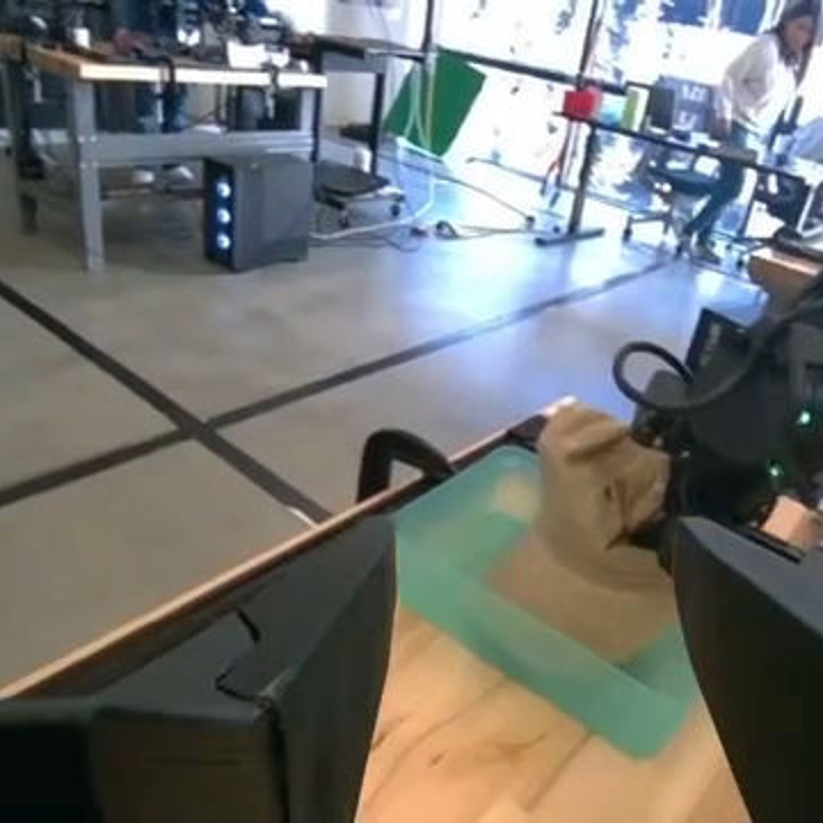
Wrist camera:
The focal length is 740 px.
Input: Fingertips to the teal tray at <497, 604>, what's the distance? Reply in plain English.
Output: The distance from the fingertips to the teal tray at <497, 604> is 17 in.
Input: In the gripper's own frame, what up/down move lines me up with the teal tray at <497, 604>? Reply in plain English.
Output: For the arm to point straight at the teal tray at <497, 604>, its up/down shift in the tool frame is 10 in down.
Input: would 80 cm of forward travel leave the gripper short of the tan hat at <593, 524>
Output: No
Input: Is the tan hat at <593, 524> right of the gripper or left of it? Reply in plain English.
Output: In the photo, the tan hat at <593, 524> is found to the right of the gripper.
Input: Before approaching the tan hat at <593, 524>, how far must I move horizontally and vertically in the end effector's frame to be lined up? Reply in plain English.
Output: The sideways and vertical offset from the gripper's axis to the tan hat at <593, 524> is 3 in right and 8 in down.
